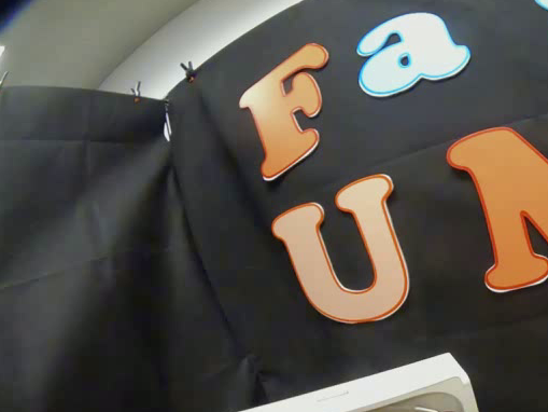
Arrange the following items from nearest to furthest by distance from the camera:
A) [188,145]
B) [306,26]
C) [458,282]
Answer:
1. [458,282]
2. [306,26]
3. [188,145]

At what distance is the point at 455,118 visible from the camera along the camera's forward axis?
54.8cm

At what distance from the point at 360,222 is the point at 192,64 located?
91.1 centimetres

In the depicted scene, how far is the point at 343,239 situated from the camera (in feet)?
2.284

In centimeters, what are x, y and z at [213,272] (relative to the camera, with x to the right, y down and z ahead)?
(-17.6, 19.7, 94.6)

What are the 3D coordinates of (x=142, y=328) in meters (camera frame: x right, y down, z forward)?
(-0.346, 0.299, 0.754)

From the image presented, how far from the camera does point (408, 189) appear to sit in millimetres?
600

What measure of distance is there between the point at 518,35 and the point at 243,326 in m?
1.018

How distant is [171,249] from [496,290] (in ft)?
2.675

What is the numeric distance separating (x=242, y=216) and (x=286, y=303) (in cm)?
27.8

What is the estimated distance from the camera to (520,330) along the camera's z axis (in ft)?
1.458

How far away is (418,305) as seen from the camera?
58.3 centimetres

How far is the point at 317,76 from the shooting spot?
30.17 inches

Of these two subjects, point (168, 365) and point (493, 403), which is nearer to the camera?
point (493, 403)

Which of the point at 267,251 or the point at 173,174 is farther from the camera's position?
the point at 173,174

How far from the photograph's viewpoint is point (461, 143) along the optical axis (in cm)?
53.4

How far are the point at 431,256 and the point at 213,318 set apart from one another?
2.053 feet

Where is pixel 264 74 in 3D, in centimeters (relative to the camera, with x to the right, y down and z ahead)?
(-5.8, -39.7, 87.9)

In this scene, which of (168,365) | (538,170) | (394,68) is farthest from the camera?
(168,365)

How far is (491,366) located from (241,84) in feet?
3.260

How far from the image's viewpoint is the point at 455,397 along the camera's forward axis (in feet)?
0.637

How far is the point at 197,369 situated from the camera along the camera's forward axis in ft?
2.576

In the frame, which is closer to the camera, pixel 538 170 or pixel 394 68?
pixel 538 170
